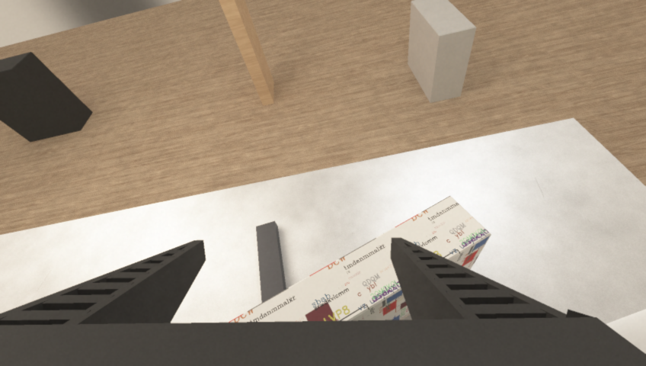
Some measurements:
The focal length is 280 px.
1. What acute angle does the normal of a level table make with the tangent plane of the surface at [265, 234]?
approximately 90 deg
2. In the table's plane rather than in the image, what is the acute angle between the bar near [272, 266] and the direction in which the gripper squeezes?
approximately 78 deg
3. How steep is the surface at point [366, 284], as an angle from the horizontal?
approximately 0 deg
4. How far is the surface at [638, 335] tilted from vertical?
approximately 0 deg
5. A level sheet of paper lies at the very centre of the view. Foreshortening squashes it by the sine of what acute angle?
approximately 51 deg
